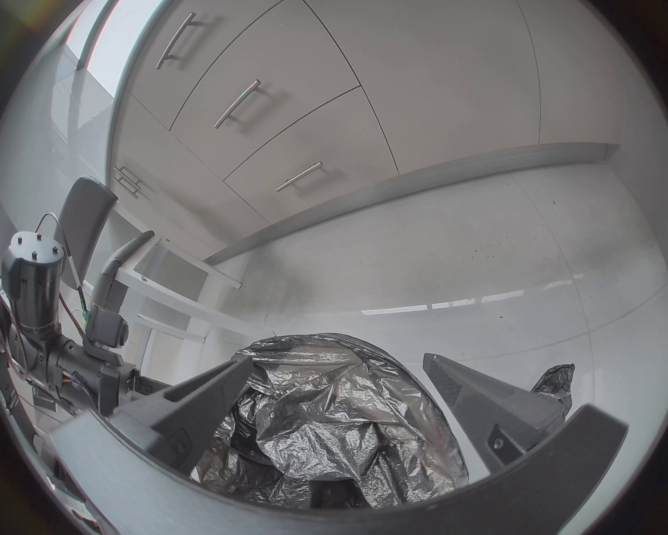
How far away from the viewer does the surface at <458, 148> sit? 31.2 cm
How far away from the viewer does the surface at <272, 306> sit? 57.0 cm
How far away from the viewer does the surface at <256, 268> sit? 74.4 cm
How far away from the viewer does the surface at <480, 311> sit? 27.1 cm
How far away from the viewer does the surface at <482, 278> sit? 29.4 cm
